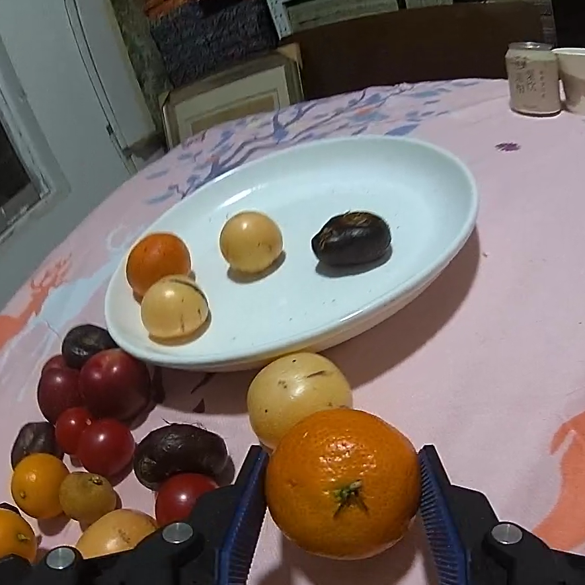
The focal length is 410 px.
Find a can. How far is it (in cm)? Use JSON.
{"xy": [531, 62], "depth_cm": 34.0}
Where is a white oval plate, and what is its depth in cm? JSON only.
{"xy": [409, 182], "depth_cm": 28.2}
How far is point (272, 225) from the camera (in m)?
0.24
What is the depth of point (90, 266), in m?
0.36
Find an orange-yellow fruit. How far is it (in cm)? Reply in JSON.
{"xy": [38, 476], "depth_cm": 15.1}
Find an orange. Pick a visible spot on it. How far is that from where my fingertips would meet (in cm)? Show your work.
Where the fingertips would meet: pixel (348, 465), depth ≈ 12.9 cm
Orange: pixel (343, 470), depth ≈ 10.0 cm
Ahead = object depth - fingertip depth = 10.0 - 12.9 = -2.9 cm
Right of the fingertips ≈ -0.1 cm
Down from the fingertips ≈ -0.7 cm
Straight-line distance = sqrt(ahead^2 + right^2 + down^2) = sqrt((-2.9)^2 + (-0.1)^2 + (-0.7)^2) = 3.0 cm
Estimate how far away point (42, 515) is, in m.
0.15
